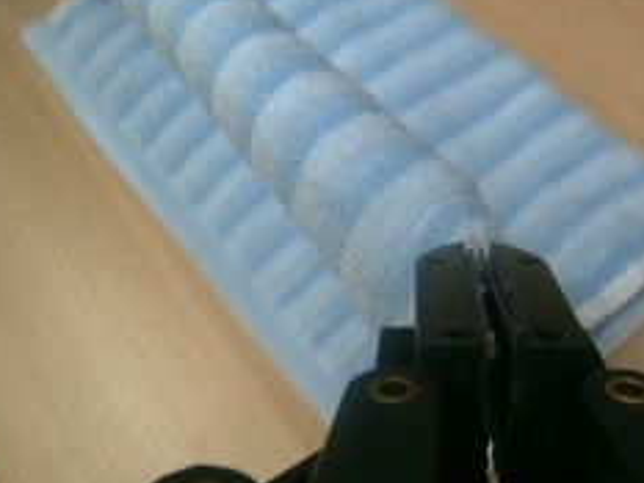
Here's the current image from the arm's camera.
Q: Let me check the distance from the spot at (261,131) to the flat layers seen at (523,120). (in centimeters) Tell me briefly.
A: Roughly 9.9 cm in a straight line.
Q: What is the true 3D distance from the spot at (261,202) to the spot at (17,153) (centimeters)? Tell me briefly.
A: That's roughly 10.4 cm.
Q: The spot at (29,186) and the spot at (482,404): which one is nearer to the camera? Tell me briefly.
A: The spot at (482,404) is the nearer one.
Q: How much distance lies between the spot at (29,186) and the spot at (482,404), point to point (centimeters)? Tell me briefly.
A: It comes to 21.8 cm.
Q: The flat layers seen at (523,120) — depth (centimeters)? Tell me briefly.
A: Close to 21.5 cm.
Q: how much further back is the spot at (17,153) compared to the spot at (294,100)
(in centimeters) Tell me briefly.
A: Estimated 8.0 cm.
